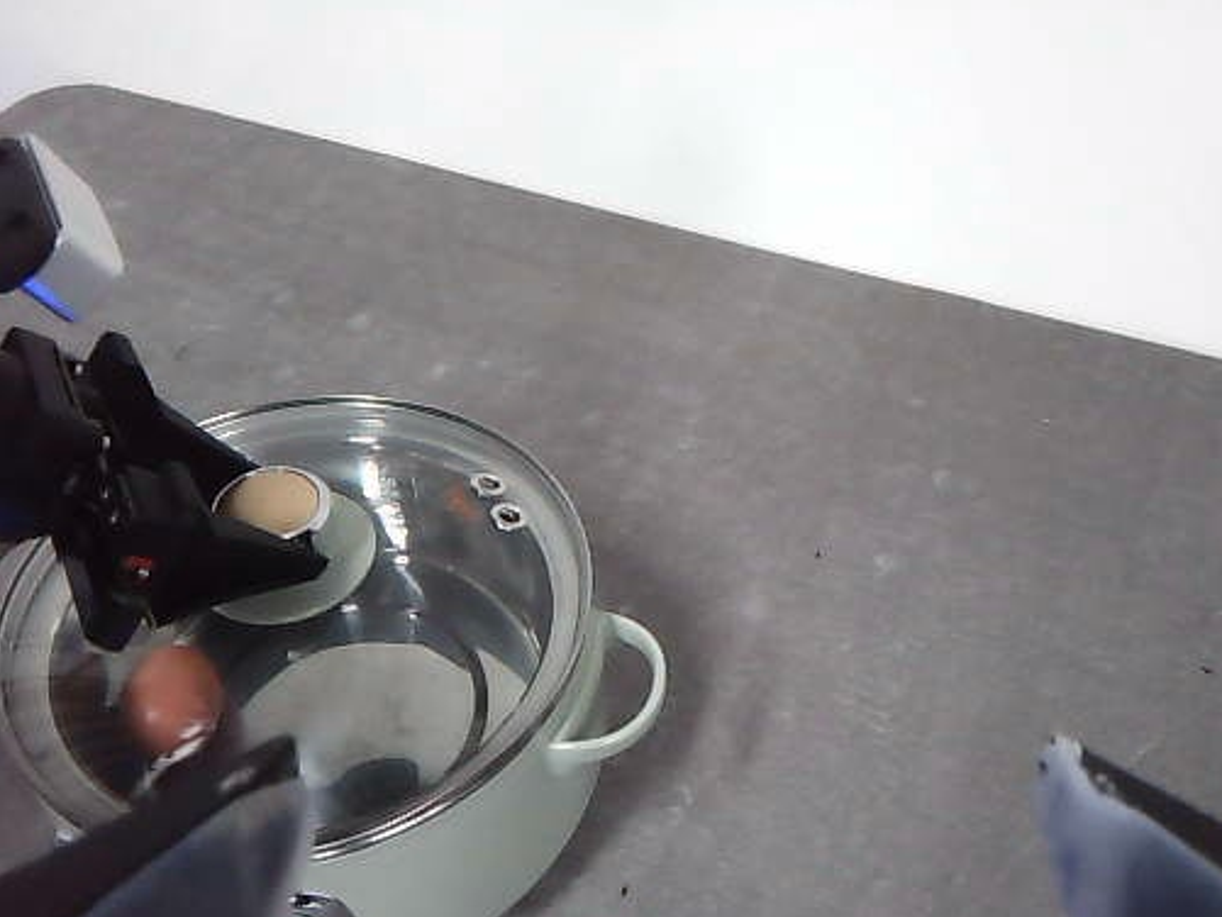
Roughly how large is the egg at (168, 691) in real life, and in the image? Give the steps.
Actual size ≈ 4.6 cm
Edge pixels: (149, 652), (194, 742)
Apparent size = √((194 − 149)² + (742 − 652)²) = 101 px
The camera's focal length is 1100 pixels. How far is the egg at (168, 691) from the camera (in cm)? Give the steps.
Distance = focal length × actual size ÷ apparent size = 1100 × 4.6 ÷ 101 = 50.1 cm
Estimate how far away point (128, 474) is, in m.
0.38
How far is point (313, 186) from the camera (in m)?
0.90
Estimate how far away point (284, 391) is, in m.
0.73
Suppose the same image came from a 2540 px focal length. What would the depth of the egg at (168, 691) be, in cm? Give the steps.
Distance = focal length × actual size ÷ apparent size = 2540 × 4.6 ÷ 101 = 115.7 cm
